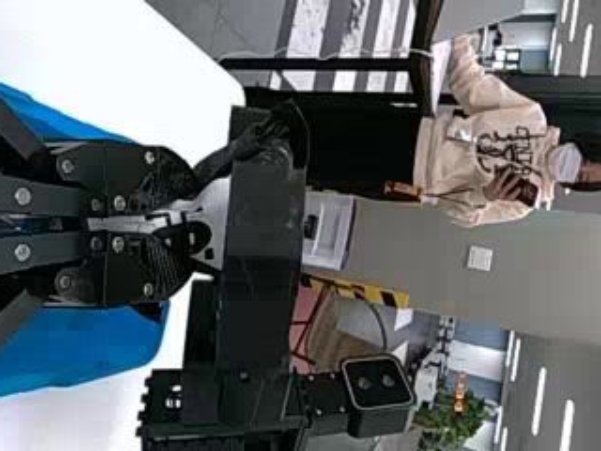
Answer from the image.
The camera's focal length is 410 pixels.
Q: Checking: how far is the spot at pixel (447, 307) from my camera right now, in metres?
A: 2.282 metres
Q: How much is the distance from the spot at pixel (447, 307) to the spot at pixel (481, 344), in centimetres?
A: 568.9 centimetres
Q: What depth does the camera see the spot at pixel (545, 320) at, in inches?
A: 81.2 inches
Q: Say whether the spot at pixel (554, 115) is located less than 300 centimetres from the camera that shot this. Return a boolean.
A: True
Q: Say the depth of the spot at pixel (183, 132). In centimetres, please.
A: 58.0 centimetres
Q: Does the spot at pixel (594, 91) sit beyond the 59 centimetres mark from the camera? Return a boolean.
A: True
